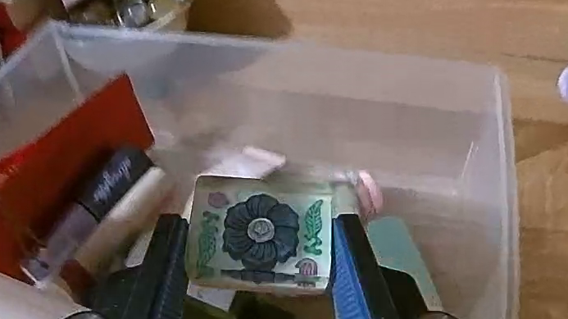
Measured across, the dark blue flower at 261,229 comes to 2 cm.
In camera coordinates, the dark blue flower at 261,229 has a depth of 12 cm.
